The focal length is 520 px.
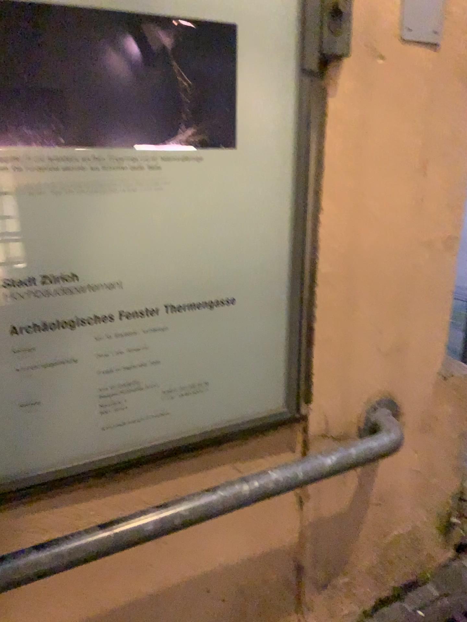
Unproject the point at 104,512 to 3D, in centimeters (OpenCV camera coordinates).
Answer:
(-19, 31, 77)

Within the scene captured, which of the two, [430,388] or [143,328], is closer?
[143,328]

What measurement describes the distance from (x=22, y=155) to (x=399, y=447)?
0.83 meters

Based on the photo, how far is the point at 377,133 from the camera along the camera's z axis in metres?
0.81

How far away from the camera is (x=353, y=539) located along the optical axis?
1056mm

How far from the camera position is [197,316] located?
75 cm

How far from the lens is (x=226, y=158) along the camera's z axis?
714mm

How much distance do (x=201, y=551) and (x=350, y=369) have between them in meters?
0.41

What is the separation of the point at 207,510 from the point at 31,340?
0.35 meters

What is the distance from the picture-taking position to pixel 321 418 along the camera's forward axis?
921 mm

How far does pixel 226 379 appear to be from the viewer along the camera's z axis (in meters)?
0.81

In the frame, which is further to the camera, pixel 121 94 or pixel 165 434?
pixel 121 94

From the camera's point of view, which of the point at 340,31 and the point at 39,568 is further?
the point at 340,31

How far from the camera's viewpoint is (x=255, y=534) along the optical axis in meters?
0.94

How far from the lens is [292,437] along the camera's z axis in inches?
36.1

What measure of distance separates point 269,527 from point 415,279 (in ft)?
1.72

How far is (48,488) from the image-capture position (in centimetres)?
73

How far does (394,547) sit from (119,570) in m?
0.62

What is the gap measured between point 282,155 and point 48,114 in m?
0.37

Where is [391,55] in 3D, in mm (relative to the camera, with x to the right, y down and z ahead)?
(241, -377, 787)

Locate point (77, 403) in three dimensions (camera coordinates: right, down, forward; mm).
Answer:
(-212, 136, 710)

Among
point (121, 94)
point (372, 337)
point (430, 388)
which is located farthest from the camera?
point (430, 388)

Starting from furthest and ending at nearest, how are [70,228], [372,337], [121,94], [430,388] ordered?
[430,388], [372,337], [121,94], [70,228]
